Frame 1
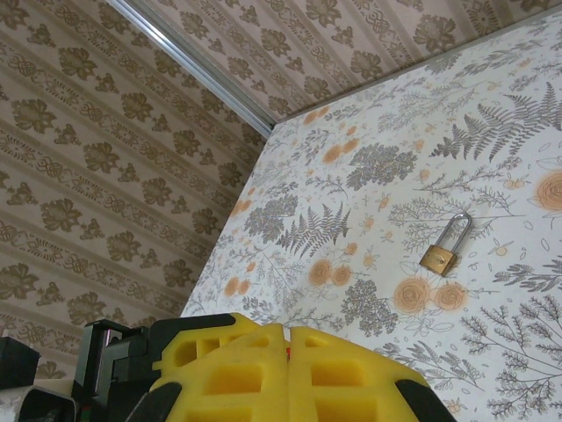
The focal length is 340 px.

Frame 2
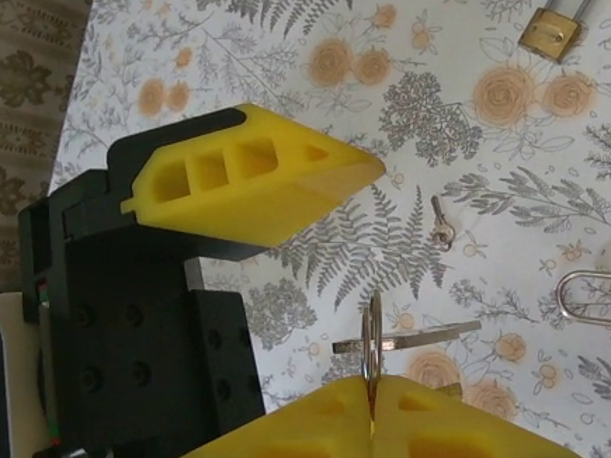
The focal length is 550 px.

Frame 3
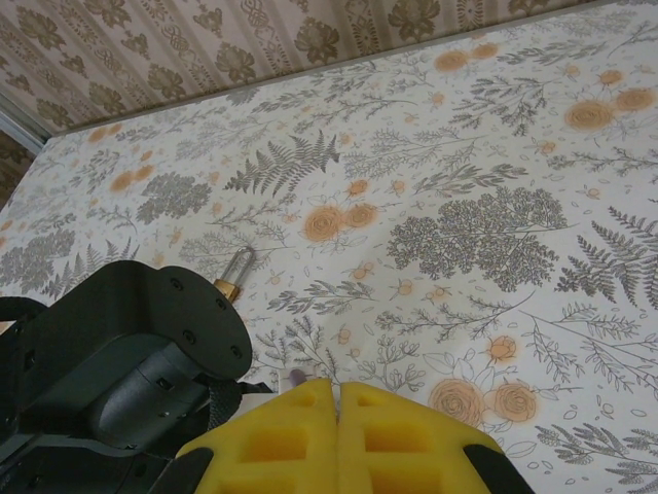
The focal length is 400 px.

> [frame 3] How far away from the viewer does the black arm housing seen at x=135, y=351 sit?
The image puts the black arm housing seen at x=135, y=351 at a depth of 13.8 cm.
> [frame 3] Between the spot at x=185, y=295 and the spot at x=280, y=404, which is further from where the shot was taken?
Checking the spot at x=280, y=404 against the spot at x=185, y=295, the farther from the camera turns out to be the spot at x=185, y=295.
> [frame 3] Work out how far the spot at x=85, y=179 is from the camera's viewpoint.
The camera sees the spot at x=85, y=179 at a depth of 65.3 cm.
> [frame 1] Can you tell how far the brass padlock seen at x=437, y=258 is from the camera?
The brass padlock seen at x=437, y=258 appears at a camera distance of 35.7 cm.
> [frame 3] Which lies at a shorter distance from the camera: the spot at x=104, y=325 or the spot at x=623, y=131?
Looking at the spot at x=104, y=325 and the spot at x=623, y=131, the camera sits closer to the spot at x=104, y=325.
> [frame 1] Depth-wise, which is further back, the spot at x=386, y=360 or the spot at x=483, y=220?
Between the spot at x=483, y=220 and the spot at x=386, y=360, the one that lies farther from the camera is the spot at x=483, y=220.
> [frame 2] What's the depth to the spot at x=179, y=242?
The spot at x=179, y=242 sits 16.4 cm from the camera.
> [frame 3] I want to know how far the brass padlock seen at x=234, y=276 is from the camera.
The depth of the brass padlock seen at x=234, y=276 is 43.3 cm.
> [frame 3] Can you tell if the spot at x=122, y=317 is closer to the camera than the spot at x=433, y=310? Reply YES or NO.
YES
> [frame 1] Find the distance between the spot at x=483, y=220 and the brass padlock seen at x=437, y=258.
The estimated distance from the brass padlock seen at x=437, y=258 to the spot at x=483, y=220 is 6.2 cm.
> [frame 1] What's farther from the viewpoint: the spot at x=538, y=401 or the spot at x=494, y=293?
Of the spot at x=538, y=401 and the spot at x=494, y=293, the one sitting further away is the spot at x=494, y=293.
